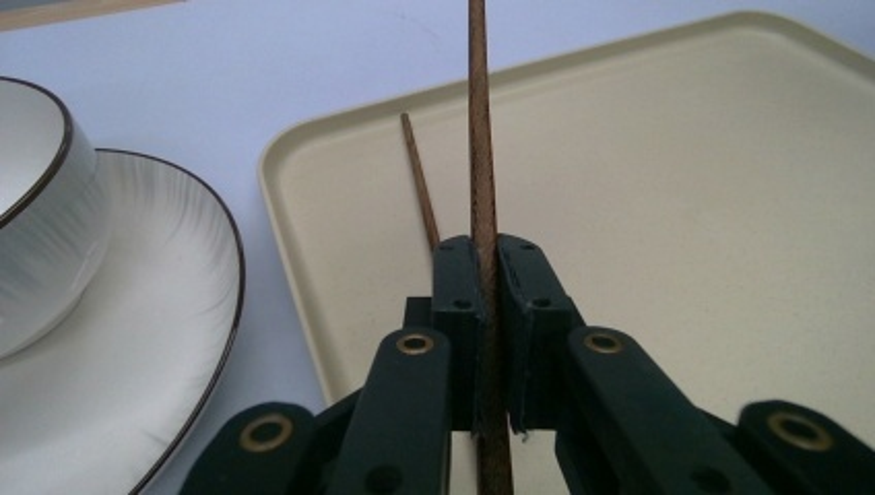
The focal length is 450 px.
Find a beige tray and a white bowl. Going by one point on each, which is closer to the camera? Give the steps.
Beige tray: pixel (684, 139), depth ≈ 25.0 cm
White bowl: pixel (52, 180), depth ≈ 13.3 cm
Depths: 13.3 < 25.0
Answer: white bowl
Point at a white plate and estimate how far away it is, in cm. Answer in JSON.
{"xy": [108, 386], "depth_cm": 16.1}
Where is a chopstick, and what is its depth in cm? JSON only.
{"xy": [494, 442], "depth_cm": 7.9}
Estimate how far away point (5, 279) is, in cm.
12.5
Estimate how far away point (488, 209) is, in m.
0.106
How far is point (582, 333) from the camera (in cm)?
7.4
